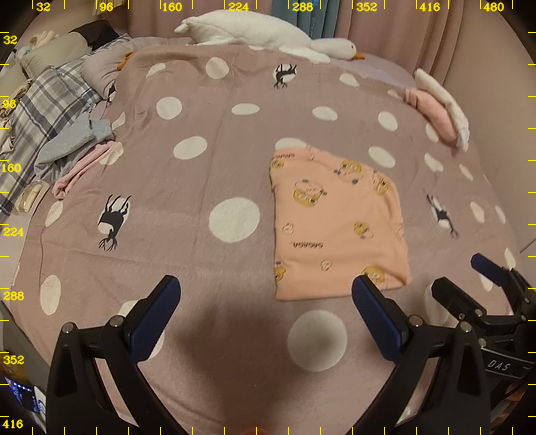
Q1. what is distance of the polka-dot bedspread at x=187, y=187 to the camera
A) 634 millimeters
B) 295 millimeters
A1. B) 295 millimeters

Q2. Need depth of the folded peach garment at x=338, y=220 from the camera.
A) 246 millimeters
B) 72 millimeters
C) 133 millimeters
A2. A) 246 millimeters

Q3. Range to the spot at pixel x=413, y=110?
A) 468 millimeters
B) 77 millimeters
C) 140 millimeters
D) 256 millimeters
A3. A) 468 millimeters

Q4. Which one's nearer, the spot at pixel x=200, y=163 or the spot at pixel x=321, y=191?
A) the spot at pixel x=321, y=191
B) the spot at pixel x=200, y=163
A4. A) the spot at pixel x=321, y=191

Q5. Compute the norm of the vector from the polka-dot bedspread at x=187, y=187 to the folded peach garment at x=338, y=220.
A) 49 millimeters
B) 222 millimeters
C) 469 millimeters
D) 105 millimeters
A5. B) 222 millimeters

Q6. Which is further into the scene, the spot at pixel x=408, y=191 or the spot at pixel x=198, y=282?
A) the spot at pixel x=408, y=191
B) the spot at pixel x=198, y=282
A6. A) the spot at pixel x=408, y=191

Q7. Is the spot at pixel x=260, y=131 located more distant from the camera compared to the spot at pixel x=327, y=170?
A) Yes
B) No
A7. A) Yes

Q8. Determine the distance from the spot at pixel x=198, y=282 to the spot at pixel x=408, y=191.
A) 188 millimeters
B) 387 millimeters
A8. B) 387 millimeters

